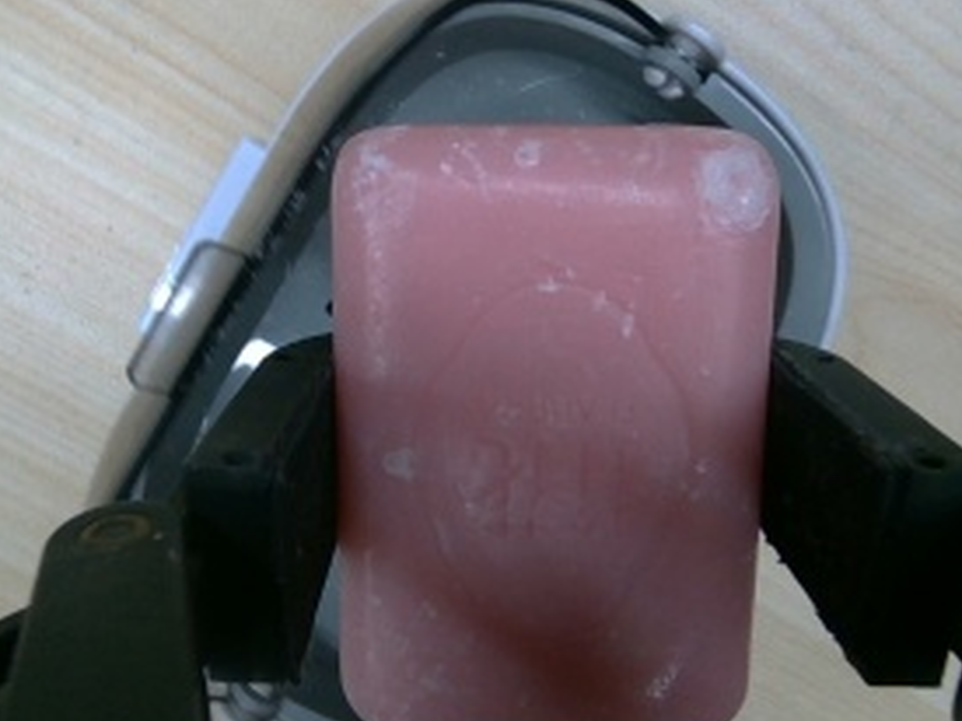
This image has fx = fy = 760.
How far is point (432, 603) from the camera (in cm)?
8.5
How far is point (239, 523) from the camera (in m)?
0.069
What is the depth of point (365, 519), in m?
0.085
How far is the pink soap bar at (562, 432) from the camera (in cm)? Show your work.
Actual span: about 4.7 cm
Endpoints: (341, 432), (760, 432)
Span in the image = 760 - 341 = 419 px
Depth = focal length * actual span / span in the image = 760 * 4.7 / 419 = 8.5 cm
